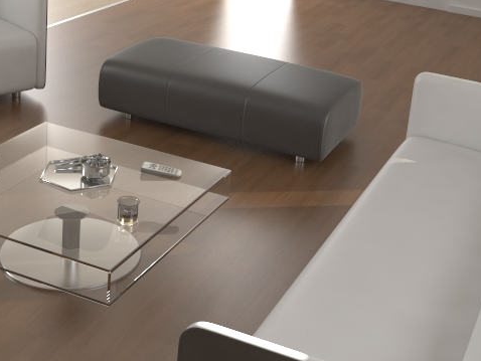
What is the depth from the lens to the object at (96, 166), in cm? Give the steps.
Edge pixels: (82, 165), (111, 165)
Real size across the line of sight ≈ 11.0 cm
Size in the image = 111 − 82 = 29 px
Focal length ≈ 890 px
Distance from the camera = focal length × real size ÷ size in the image = 890 × 11.0 ÷ 29 = 337.6 cm
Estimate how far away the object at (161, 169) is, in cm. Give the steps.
Edge pixels: (141, 166), (181, 174)
Real size across the line of sight ≈ 16.3 cm
Size in the image = √((181 − 141)² + (174 − 166)²) = 41 px
Distance from the camera = focal length × real size ÷ size in the image = 890 × 16.3 ÷ 41 = 353.8 cm
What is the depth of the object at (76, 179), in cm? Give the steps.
Edge pixels: (43, 170), (113, 181)
Real size across the line of sight ≈ 27.4 cm
Size in the image = √((113 − 43)² + (181 − 170)²) = 71 px
Distance from the camera = focal length × real size ÷ size in the image = 890 × 27.4 ÷ 71 = 343.5 cm
